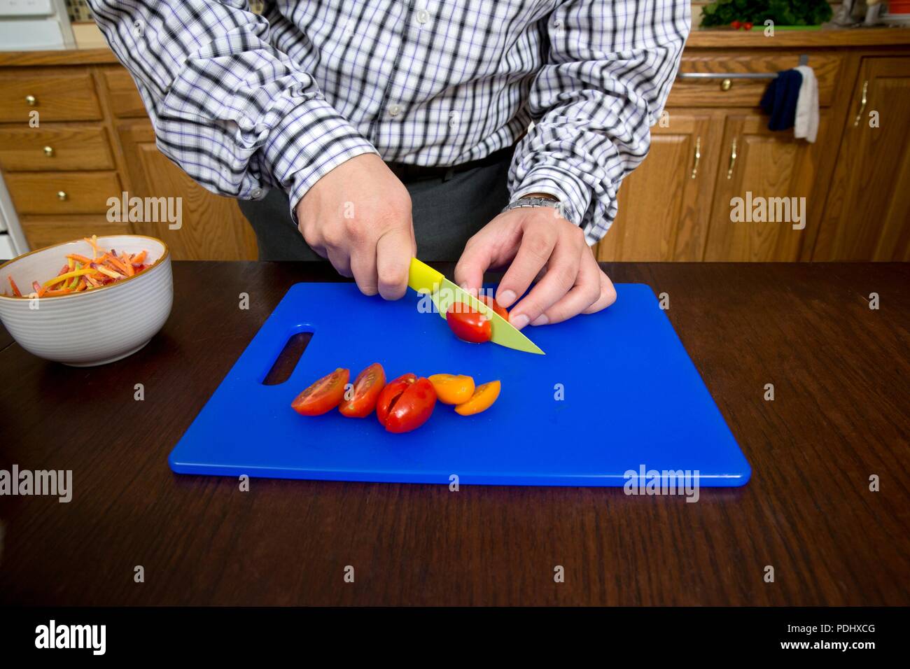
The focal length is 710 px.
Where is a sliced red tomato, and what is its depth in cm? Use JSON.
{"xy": [406, 403], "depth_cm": 50.5}
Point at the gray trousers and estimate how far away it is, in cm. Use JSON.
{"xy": [430, 212], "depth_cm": 84.2}
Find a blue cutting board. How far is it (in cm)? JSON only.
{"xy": [514, 442], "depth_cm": 50.2}
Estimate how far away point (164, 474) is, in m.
0.483
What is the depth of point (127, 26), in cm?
64.0
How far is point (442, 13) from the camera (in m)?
0.708
